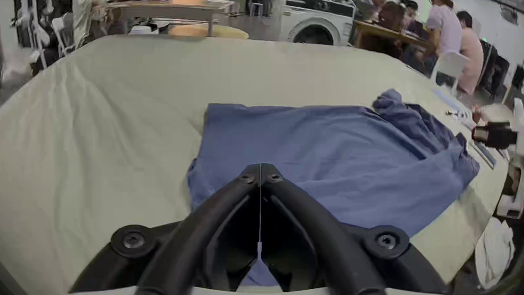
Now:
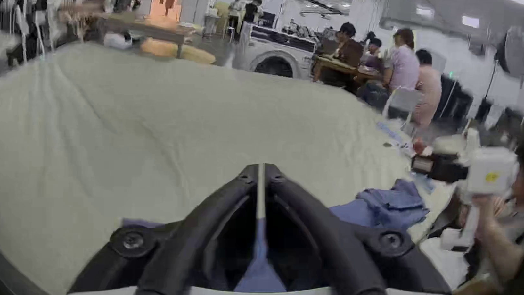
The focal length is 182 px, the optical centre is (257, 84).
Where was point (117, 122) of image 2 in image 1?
[142, 115]
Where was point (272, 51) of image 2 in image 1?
[310, 19]
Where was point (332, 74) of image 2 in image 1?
[373, 41]
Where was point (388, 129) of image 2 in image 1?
[444, 96]
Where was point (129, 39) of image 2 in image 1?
[155, 29]
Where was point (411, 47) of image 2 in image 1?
[451, 8]
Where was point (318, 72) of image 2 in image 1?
[359, 39]
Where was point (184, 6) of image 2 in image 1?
out of view
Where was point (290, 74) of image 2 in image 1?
[331, 43]
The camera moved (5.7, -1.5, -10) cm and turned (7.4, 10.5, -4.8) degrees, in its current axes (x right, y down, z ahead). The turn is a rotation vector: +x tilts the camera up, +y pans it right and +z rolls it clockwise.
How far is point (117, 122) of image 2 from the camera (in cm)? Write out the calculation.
In image 1: (142, 115)
Lens distortion: too large to triangulate
Depth by eye ≈ 35.8 cm
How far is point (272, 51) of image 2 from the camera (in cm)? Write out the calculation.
In image 1: (310, 19)
Lens distortion: small
Without the rotation = (310, 19) rotated by (-7.4, -10.5, 4.8) degrees = (278, 49)
Parallax in x = 278 - 272 = 6 px, too small to triangulate
Depth by eye ≈ 145.7 cm
